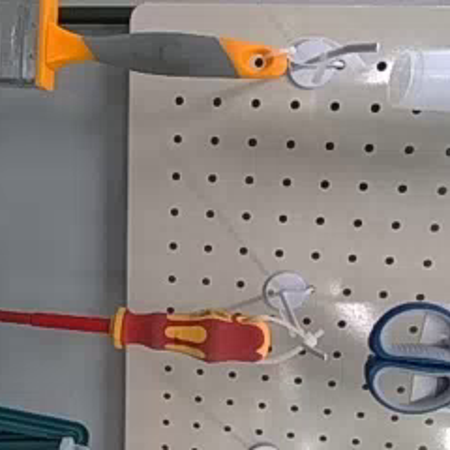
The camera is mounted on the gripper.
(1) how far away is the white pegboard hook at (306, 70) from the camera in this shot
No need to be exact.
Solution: 0.29 m
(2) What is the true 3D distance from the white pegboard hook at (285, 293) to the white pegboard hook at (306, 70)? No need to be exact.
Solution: 0.17 m
